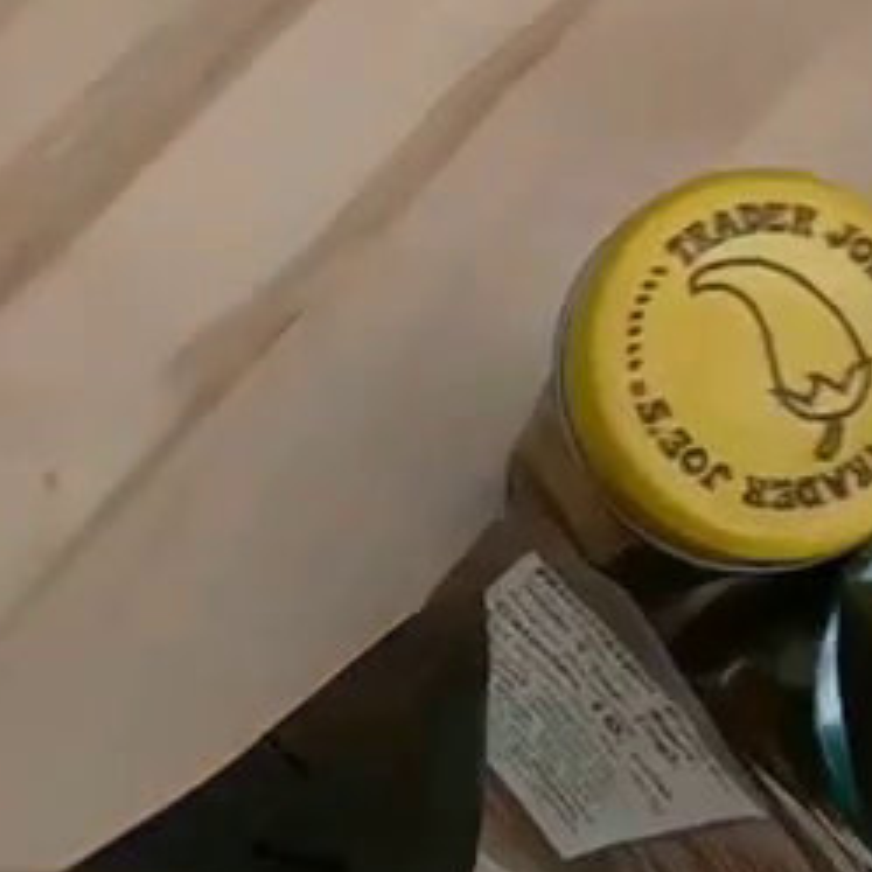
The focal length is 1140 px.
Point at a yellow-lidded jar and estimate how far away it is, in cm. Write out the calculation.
Location: (758, 358)
Edges: (649, 206), (870, 539)
Span in the image = sqrt((870 - 649)^2 + (539 - 206)^2) = 400 px
True span ≈ 4.8 cm
Distance = focal length * true span / span in the image = 1140 * 4.8 / 400 = 13.7 cm
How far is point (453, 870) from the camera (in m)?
0.086
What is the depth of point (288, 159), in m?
0.247
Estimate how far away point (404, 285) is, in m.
0.243
